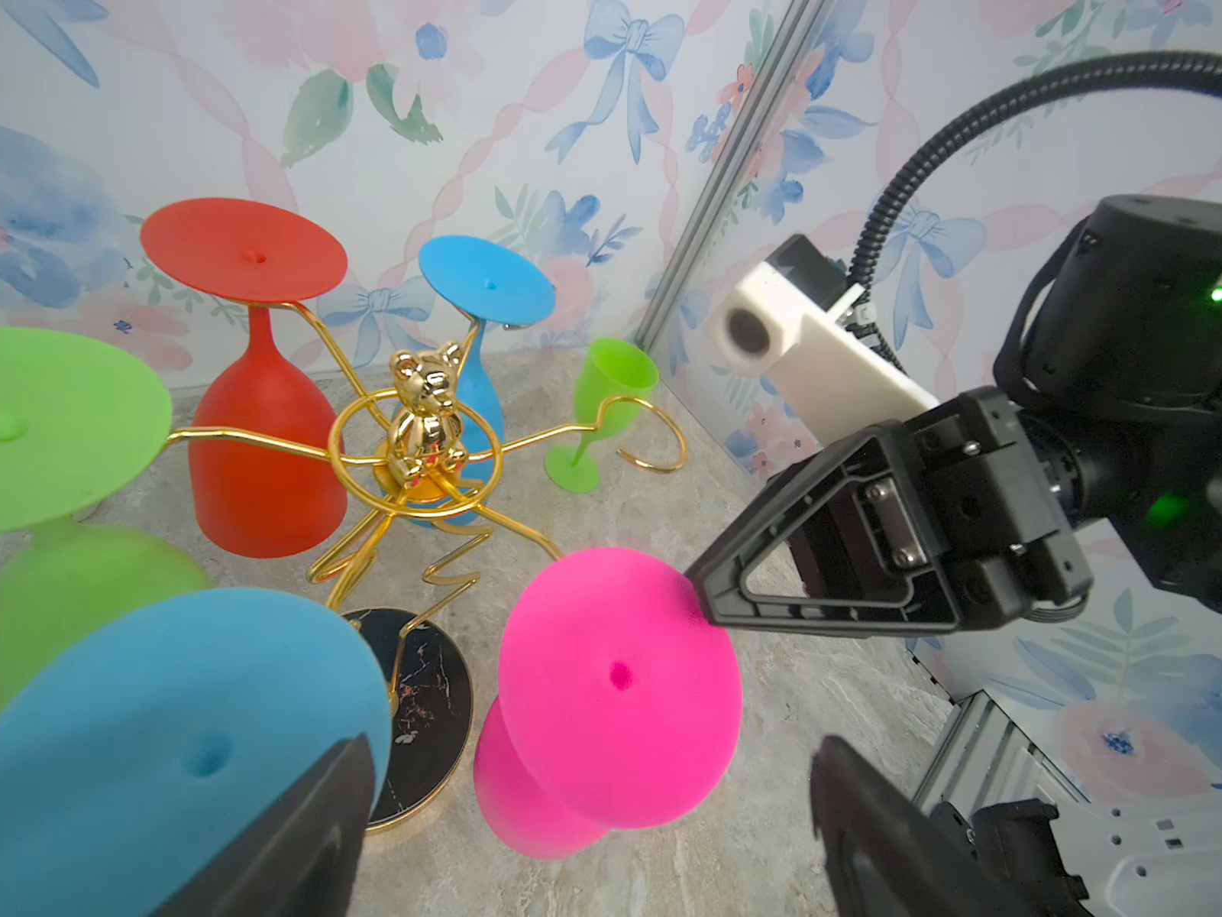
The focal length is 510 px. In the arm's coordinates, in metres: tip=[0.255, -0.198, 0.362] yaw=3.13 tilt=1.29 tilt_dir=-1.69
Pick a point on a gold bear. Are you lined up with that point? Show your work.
Gold bear: at (427, 428)
Where the gripper would land if it went straight down: (519, 836)
Error right in the picture ~ -0.048 m
Error up in the picture ~ 0.120 m
Picture right, in the arm's axes = (cos(yaw), sin(yaw)) = (cos(3.13), sin(3.13)) = (-1.000, 0.012)
Picture up, in the arm's axes = (-sin(yaw), cos(yaw)) = (-0.012, -1.000)
Move = error right * picture right + error up * picture up = -0.048 * (-1.000, 0.012) + 0.120 * (-0.012, -1.000) = (0.047, -0.121) m
Goal = tip + move = (0.255, -0.198) + (0.047, -0.121) = (0.302, -0.319) m
Distance to move = sqrt(0.047**2 + (-0.121)**2) = 0.130 m
Lined up (within 0.02 m)? 0.130 >= 0.02, so no
